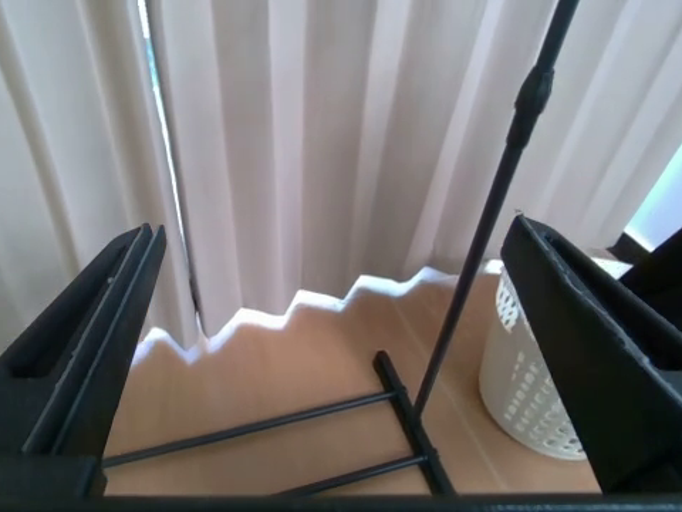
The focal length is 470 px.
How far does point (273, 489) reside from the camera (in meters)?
0.976

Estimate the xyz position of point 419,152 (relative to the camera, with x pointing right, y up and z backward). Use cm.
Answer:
(18.0, 24.1, -110.8)

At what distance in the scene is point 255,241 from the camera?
3.615 feet

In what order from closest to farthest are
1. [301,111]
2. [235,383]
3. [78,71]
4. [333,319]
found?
1. [78,71]
2. [301,111]
3. [235,383]
4. [333,319]

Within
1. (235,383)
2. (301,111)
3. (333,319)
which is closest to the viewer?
(301,111)

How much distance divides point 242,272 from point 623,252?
130.4 cm

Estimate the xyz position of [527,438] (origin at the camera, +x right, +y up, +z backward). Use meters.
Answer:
(0.418, -0.413, -1.085)

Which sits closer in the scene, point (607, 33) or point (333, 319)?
point (607, 33)

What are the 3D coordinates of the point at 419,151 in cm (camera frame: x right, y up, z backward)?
(17.9, 24.4, -110.5)

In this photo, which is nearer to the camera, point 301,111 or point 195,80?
point 195,80

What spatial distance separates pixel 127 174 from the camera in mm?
880

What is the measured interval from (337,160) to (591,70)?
0.618 metres

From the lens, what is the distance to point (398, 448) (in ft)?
3.549

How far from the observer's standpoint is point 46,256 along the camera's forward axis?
0.921m

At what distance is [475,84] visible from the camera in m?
1.033

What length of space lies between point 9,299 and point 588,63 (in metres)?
1.375

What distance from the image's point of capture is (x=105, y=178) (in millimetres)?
871

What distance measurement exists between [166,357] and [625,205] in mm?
1446

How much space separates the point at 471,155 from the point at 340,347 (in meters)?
0.603

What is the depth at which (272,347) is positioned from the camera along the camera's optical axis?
1.257 metres

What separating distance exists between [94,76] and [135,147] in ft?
0.444

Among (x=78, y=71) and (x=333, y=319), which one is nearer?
(x=78, y=71)

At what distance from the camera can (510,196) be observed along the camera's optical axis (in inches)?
51.44
